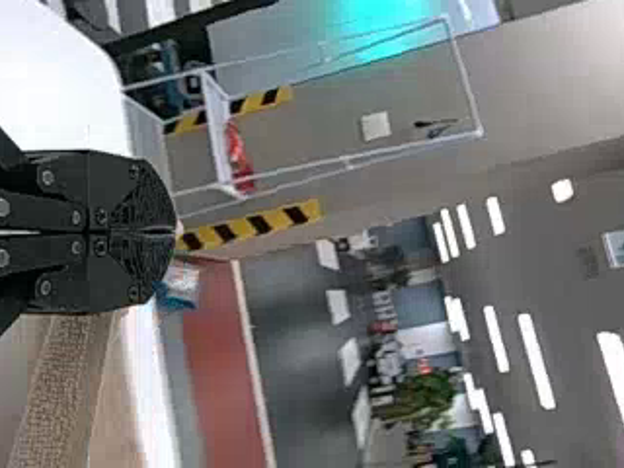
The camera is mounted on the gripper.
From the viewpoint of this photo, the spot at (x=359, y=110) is 2.07 m away.
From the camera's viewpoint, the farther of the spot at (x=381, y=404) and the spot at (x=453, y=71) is the spot at (x=381, y=404).
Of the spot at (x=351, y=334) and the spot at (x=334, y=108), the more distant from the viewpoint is the spot at (x=351, y=334).
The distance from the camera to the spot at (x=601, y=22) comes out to 1.87 m.
